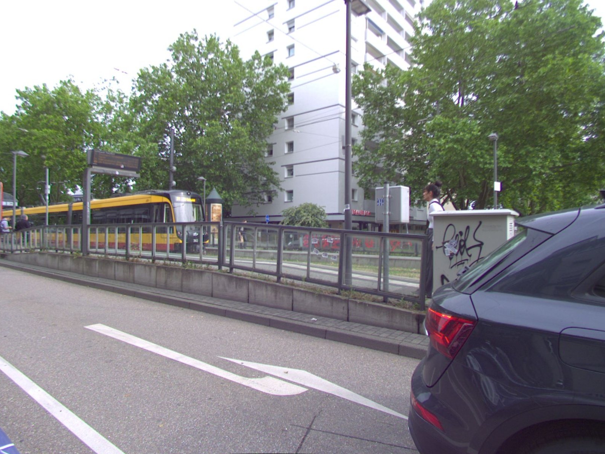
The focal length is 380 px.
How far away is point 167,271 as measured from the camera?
8.08 metres

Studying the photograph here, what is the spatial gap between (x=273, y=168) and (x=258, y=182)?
688cm

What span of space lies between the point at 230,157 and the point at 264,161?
39.8 feet

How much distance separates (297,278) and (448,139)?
73.5ft

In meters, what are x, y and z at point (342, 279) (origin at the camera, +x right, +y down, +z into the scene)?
(0.61, 0.80, 5.96)

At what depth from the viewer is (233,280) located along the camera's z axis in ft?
22.0

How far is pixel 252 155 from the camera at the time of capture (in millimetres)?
41706

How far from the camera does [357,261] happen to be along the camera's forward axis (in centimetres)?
1519

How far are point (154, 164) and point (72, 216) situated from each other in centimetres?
1205

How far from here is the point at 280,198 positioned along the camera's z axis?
44376 millimetres

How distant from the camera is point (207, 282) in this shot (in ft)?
23.6

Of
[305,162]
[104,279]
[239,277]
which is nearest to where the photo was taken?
[239,277]

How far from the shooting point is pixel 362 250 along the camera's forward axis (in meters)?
17.7

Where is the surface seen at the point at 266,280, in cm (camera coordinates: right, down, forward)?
(-62, 89, 644)

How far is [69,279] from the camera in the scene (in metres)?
10.2

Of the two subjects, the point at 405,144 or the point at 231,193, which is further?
the point at 231,193

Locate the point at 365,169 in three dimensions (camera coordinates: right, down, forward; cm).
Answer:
(570, -503, 3465)

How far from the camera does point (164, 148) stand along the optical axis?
3909 centimetres

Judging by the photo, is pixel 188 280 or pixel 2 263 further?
pixel 2 263

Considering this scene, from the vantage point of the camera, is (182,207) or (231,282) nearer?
(231,282)

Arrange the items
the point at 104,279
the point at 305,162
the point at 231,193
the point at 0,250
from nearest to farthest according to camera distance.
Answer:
the point at 104,279 < the point at 0,250 < the point at 231,193 < the point at 305,162

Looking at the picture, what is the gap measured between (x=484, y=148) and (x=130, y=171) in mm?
23263

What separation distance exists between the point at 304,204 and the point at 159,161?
56.7ft
